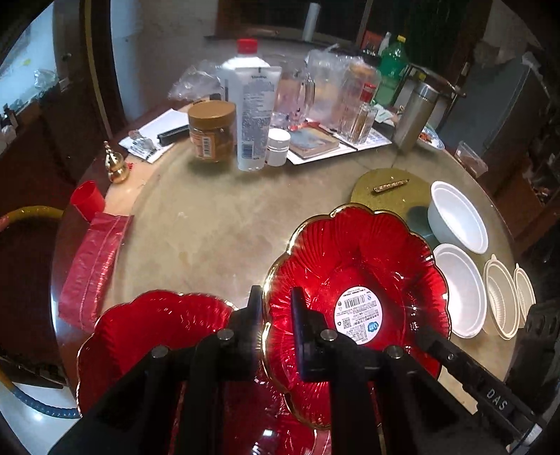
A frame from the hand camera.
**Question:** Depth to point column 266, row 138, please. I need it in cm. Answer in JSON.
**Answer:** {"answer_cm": 28.1}

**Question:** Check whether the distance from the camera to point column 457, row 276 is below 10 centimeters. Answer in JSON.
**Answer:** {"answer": false}

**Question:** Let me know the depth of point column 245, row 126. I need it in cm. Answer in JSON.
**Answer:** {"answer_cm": 25.2}

